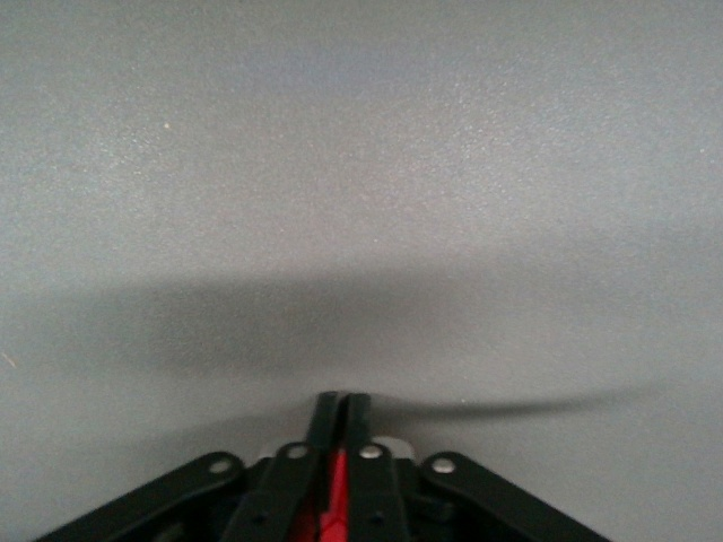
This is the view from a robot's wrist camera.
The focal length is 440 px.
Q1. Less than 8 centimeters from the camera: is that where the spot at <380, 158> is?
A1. No.

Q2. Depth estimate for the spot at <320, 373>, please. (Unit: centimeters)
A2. 15.8 centimeters.

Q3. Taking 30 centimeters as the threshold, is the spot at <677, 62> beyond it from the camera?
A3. No.

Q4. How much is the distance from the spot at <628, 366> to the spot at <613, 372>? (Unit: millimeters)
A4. 5 millimeters.

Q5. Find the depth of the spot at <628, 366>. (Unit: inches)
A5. 6.1 inches.

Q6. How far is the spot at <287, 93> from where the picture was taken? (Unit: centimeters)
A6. 14.7 centimeters.

